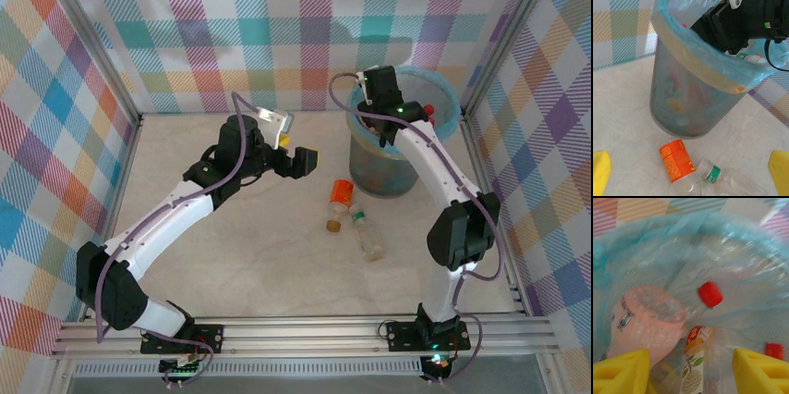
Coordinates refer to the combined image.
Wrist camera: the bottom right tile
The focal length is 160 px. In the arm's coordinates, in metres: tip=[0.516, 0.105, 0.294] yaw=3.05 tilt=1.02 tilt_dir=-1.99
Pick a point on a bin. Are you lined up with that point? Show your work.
Bin: at (683, 235)
Where the gripper would land, going straight down: (660, 364)
Error right in the image ≈ -0.014 m (measured in the arm's xy plane; from this camera angle, the point appears right of the landing spot)
Error up in the image ≈ 0.075 m
Image right, in the arm's axes = (cos(yaw), sin(yaw)) = (cos(3.05), sin(3.05)) = (-0.996, 0.091)
Image up, in the arm's axes = (-sin(yaw), cos(yaw)) = (-0.091, -0.996)
Move = error right · image right + error up · image up = -0.014 · (-0.996, 0.091) + 0.075 · (-0.091, -0.996) = (0.007, -0.076) m
New position = tip + move = (0.516, 0.105) + (0.007, -0.076) = (0.523, 0.029) m
Length of the move = √(0.007² + (-0.076)²) = 0.076 m
Lined up (within 0.02 m)? 0.076 ≥ 0.02, so no
